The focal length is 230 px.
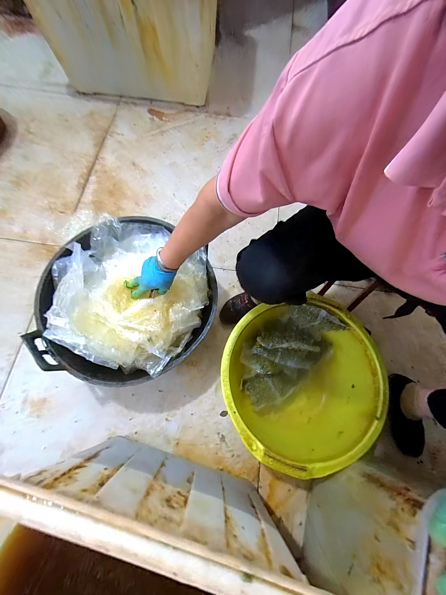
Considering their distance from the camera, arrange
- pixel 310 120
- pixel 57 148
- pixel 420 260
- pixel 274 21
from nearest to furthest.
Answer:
pixel 310 120, pixel 420 260, pixel 57 148, pixel 274 21

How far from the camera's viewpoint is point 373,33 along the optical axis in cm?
15.1

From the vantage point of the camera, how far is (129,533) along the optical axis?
26.3 cm

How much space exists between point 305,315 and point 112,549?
21.96 inches

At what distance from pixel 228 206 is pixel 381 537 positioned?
567mm

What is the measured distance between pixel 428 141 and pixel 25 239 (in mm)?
1106

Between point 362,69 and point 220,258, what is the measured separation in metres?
0.700

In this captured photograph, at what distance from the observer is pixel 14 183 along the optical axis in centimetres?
89.4

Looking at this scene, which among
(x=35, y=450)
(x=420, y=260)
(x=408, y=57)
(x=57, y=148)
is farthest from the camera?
(x=57, y=148)

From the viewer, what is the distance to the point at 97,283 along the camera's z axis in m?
0.651

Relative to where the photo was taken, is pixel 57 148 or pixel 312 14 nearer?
pixel 57 148

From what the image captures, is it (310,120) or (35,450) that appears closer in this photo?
(310,120)

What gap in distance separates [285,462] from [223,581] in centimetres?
28.5

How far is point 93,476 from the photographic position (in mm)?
398

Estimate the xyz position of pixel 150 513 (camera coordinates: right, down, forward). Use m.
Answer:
(-0.110, 0.325, 0.347)

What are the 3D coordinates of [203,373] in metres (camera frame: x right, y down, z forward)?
(-0.062, 0.246, 0.749)

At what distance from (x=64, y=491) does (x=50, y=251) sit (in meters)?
0.766

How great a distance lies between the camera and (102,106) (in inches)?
40.30

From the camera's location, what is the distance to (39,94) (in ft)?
3.359

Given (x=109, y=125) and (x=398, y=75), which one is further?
(x=109, y=125)

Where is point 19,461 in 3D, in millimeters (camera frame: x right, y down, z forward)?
(-569, 460, 646)

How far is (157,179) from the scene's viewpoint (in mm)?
954

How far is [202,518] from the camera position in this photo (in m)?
0.360
